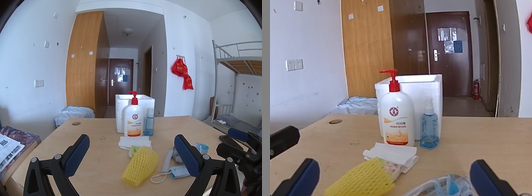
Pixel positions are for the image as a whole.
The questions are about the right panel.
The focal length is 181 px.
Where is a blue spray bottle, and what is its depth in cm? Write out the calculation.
Position in the image: (429, 127)
Endpoints: (429, 148), (431, 97)
Size in the image = sqrt((431 - 429)^2 + (148 - 97)^2) = 51 px
Real size: about 12.7 cm
Distance = focal length * real size / size in the image = 181 * 12.7 / 51 = 45.1 cm
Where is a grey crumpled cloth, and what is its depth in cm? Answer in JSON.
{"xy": [465, 192], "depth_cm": 23.6}
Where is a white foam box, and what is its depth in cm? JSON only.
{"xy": [410, 102], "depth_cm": 42.3}
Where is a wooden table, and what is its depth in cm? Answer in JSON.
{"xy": [512, 152], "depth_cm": 36.5}
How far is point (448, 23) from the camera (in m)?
3.714
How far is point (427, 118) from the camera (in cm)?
42.9
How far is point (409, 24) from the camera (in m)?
2.430
